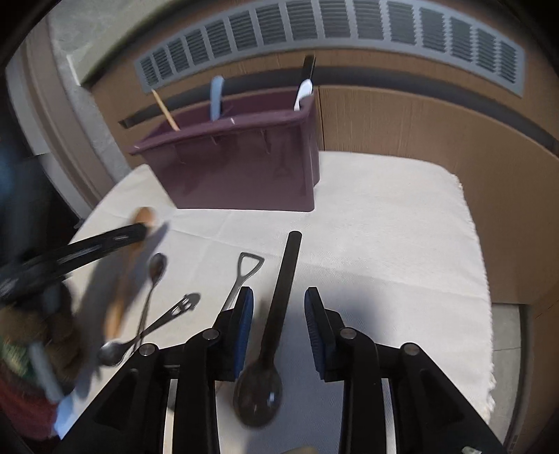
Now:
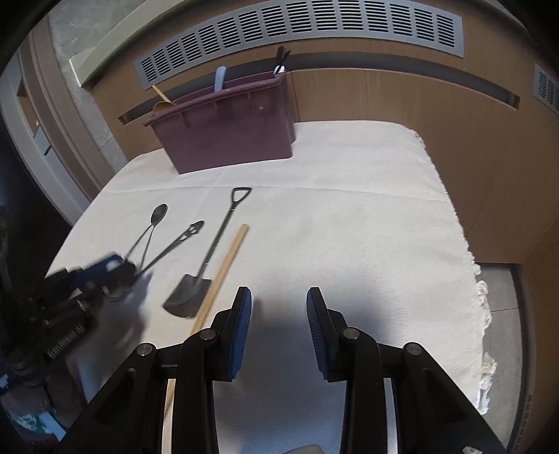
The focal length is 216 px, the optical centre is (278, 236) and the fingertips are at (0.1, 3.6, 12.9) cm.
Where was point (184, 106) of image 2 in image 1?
[178, 138]
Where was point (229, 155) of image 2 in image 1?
[235, 199]
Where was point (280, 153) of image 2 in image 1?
[299, 204]
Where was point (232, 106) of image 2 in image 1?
[239, 143]
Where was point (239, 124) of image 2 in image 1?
[248, 166]
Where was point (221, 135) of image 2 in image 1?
[225, 176]
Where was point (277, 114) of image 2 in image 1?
[297, 157]
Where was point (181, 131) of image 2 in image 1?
[176, 164]
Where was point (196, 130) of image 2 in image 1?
[194, 165]
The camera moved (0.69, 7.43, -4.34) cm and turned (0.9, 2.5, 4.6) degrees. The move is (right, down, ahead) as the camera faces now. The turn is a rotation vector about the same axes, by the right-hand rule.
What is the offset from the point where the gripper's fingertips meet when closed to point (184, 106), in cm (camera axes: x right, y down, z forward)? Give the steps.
In image 1: (178, 138)
Lens distortion: too large to triangulate
Estimated depth ≈ 19.7 cm
Right of the camera ≈ -10.8 cm
Down from the camera ≈ -15.0 cm
Offset = (right, down, depth) - fingertips = (-10.8, -15.0, 19.7) - (0.1, 3.6, 12.9) = (-10.9, -18.6, 6.8) cm
Is that point where the fingertips would close? no
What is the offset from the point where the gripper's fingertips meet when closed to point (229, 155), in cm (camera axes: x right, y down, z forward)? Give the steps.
In image 1: (235, 199)
Lens distortion: too large to triangulate
Estimated depth ≈ 26.4 cm
Right of the camera ≈ -6.5 cm
Down from the camera ≈ -10.7 cm
Offset = (right, down, depth) - fingertips = (-6.5, -10.7, 26.4) - (0.1, 3.6, 12.9) = (-6.6, -14.3, 13.5) cm
Is that point where the fingertips would close? no
